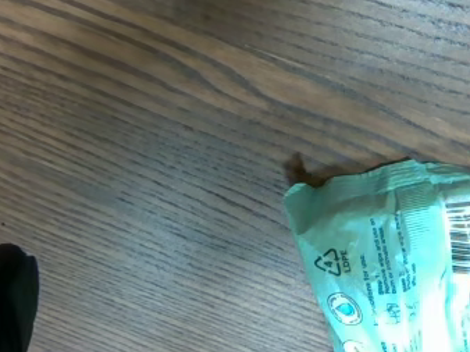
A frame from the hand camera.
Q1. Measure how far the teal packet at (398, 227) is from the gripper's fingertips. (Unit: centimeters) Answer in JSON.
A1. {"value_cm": 7.2}

